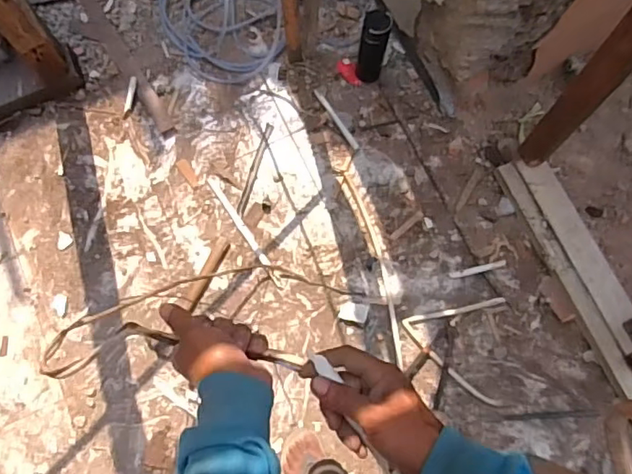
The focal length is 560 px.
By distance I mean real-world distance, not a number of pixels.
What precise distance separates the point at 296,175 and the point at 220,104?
0.953ft

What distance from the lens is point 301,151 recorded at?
4.855 feet

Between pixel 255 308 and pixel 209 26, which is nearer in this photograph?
pixel 255 308

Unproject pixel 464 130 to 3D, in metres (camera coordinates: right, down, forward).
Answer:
(0.382, -0.276, 1.472)

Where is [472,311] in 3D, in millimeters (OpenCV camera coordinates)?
(376, 178, 1373)

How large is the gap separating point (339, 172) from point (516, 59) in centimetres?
50.7

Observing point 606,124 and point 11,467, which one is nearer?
point 11,467

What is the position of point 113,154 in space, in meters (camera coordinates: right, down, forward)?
(-0.542, -0.223, 1.491)

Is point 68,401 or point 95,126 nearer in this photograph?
point 68,401

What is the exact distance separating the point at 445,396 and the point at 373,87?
2.646 ft

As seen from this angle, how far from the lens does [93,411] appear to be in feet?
4.405

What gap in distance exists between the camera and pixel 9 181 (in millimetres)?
1475

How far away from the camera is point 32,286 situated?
4.617ft

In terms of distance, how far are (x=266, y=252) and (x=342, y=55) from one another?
57.8 cm

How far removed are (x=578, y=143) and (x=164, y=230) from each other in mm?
1101

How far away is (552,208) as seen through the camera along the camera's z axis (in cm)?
137.4

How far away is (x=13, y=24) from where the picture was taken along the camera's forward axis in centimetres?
124.7

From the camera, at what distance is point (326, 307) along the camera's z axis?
1391 mm

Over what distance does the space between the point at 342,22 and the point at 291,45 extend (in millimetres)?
174

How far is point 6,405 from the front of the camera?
52.66 inches

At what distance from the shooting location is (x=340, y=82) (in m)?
1.514
